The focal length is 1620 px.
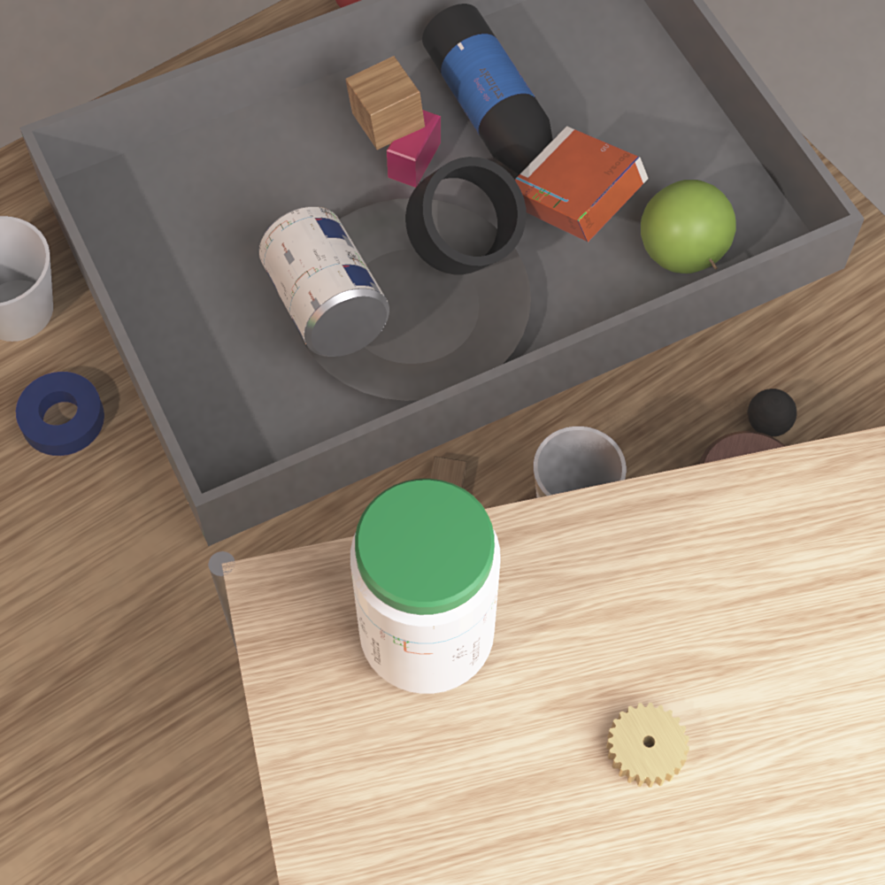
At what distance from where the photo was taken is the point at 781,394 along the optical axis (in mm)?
1313

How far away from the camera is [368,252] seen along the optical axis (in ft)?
4.621

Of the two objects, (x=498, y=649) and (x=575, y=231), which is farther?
(x=575, y=231)

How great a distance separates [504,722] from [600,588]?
98 mm

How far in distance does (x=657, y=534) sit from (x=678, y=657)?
7.7cm

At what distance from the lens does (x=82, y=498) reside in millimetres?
1311

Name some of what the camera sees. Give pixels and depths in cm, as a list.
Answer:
- jar (426,584): 79.9 cm

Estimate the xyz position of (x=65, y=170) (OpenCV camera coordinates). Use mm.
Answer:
(-338, -244, 1448)

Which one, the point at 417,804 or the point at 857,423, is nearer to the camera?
the point at 417,804

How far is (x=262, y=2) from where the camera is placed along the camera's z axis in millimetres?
2593

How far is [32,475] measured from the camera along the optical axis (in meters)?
1.321

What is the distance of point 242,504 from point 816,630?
499 millimetres

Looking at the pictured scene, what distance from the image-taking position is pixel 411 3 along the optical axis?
1.477m

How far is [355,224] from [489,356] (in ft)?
0.576

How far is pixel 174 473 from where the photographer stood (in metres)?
1.317

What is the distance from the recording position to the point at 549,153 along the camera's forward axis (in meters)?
1.382

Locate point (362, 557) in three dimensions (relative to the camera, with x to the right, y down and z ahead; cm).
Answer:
(-4.0, 5.7, 80.5)

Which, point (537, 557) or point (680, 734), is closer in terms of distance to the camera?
point (680, 734)
